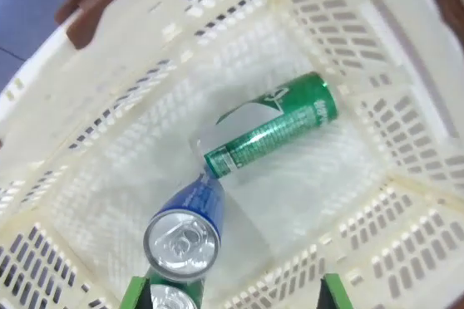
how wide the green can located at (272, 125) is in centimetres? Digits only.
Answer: 4.9
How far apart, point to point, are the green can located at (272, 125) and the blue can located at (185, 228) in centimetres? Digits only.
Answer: 12.2
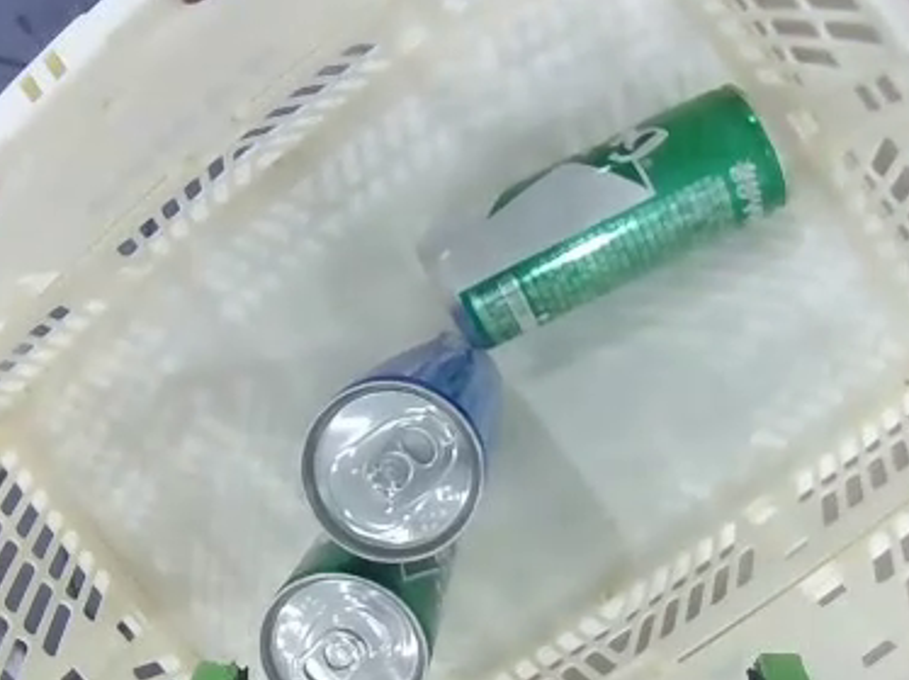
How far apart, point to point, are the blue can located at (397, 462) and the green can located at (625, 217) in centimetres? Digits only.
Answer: 12.8
